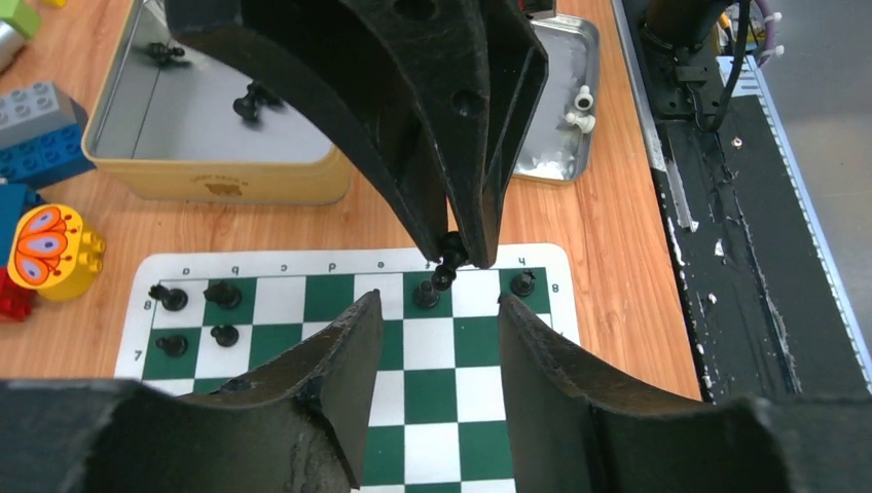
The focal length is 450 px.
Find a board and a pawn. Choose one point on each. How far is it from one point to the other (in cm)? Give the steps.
Board: at (437, 437), depth ≈ 30.4 cm
Pawn: at (222, 293), depth ≈ 31.6 cm
Difference across the image ≈ 18.2 cm
Depth difference = 31.6 - 30.4 = 1.2 cm
Distance = √(difference across the image² + depth difference²) = √(18.2² + 1.2²) = 18.2 cm
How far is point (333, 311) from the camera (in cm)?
33.3
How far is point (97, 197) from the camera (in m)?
0.361
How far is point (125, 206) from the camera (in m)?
0.358
